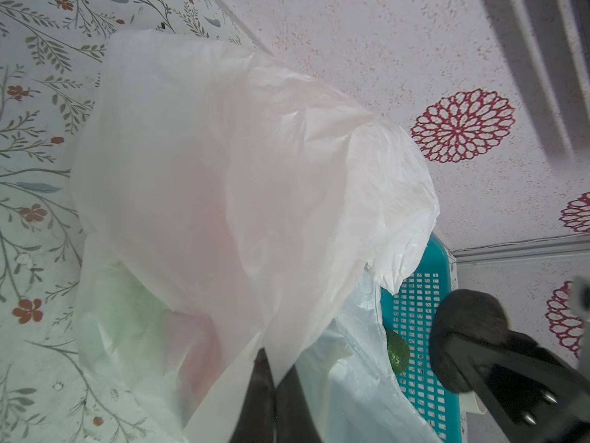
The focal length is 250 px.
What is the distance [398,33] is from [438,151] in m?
0.27

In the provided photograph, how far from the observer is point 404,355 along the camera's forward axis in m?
0.44

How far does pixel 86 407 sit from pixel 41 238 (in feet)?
0.46

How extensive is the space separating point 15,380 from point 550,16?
0.70 metres

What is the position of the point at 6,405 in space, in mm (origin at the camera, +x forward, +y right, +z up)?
(166, -213, -128)

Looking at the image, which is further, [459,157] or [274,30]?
[459,157]

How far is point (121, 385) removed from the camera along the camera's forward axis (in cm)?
21.1

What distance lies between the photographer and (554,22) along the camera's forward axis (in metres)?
0.37

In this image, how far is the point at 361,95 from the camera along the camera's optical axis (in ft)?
1.65

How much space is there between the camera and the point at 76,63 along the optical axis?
23.7cm

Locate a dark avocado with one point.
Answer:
(467, 329)

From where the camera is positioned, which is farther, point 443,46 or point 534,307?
point 534,307

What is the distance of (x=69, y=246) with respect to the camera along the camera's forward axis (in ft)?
0.68

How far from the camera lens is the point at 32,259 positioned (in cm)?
18.9

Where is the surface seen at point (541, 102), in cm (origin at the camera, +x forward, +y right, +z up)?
(45.6, 42.3, 19.2)

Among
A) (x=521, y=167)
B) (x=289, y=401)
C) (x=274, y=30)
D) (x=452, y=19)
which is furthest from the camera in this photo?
(x=521, y=167)

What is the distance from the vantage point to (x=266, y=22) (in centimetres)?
43.0

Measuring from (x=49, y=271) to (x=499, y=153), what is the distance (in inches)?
29.46
